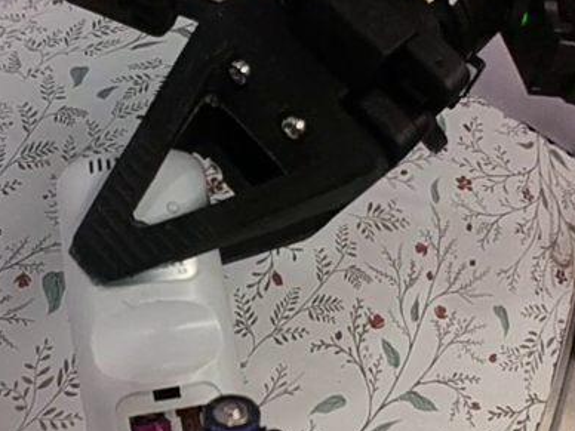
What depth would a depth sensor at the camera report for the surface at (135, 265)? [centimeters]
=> 12.0
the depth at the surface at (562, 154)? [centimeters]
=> 53.2
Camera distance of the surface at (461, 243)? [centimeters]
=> 42.4
